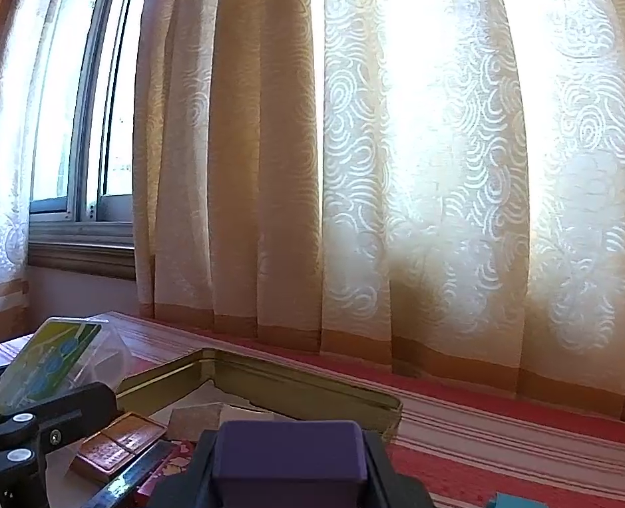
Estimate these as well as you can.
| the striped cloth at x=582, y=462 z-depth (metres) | 0.287 |
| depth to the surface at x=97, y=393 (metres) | 0.133 |
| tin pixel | x=301, y=390 |
